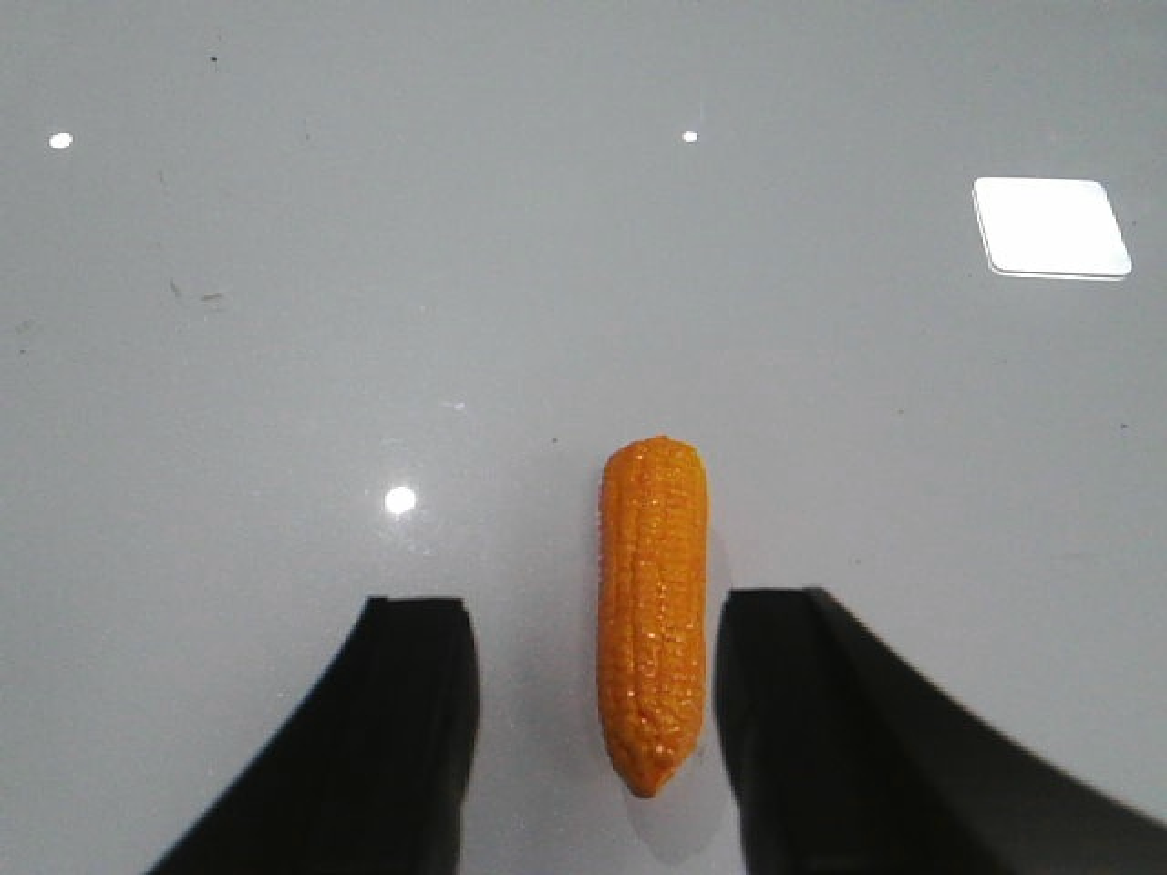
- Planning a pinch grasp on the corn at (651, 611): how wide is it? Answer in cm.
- About 3.9 centimetres across.
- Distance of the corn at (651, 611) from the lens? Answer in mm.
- Looks like 319 millimetres.
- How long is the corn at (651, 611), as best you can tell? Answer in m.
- Maybe 0.135 metres.
